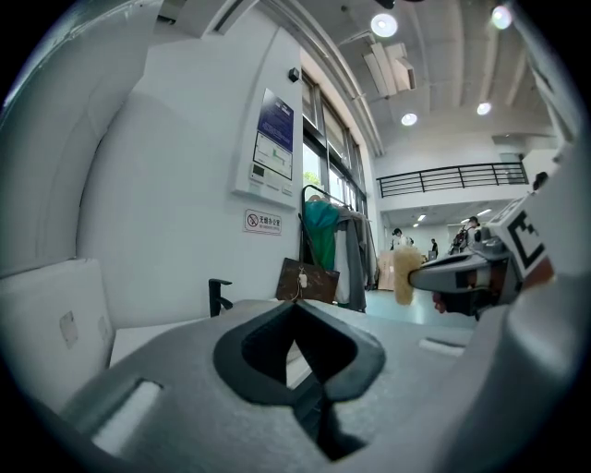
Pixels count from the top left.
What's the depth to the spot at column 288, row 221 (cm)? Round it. Estimated at 89 centimetres.
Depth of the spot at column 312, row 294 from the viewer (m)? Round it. Close to 0.75 metres.
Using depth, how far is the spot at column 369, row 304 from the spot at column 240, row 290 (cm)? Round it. Best guess: 247 centimetres.
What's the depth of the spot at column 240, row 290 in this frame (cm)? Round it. Maybe 61 centimetres.
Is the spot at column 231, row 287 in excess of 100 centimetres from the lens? No.
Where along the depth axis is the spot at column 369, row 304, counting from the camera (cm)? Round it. It's about 219 centimetres away.
